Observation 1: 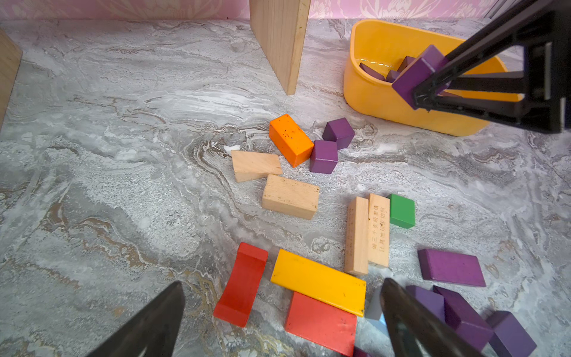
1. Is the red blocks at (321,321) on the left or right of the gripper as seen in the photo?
Right
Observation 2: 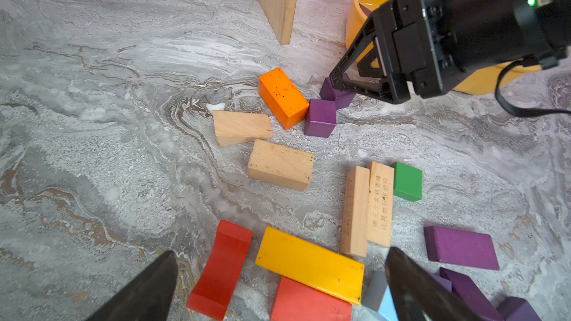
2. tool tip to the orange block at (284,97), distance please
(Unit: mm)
~165 millimeters
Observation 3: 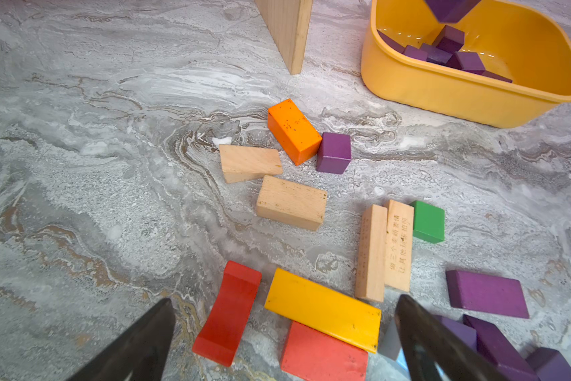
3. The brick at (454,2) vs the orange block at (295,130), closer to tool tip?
The orange block
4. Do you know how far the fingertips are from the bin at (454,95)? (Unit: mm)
~289 millimeters
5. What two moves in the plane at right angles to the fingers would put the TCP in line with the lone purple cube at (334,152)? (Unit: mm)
Right: 47 millimeters / up: 9 millimeters
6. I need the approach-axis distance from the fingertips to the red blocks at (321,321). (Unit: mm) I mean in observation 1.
~42 millimeters
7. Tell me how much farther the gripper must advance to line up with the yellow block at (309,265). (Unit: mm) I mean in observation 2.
~52 millimeters
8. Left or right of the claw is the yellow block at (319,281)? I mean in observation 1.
Right
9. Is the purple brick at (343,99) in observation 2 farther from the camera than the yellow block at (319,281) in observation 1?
Yes
